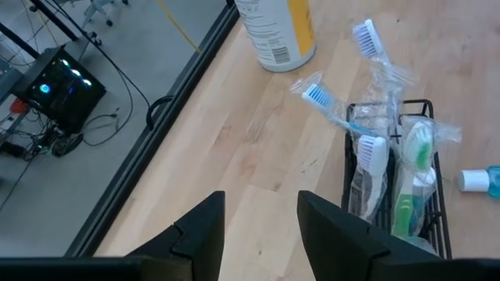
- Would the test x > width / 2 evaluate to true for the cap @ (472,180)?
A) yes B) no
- A) yes
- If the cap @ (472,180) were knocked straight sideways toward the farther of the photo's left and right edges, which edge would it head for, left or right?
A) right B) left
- B) left
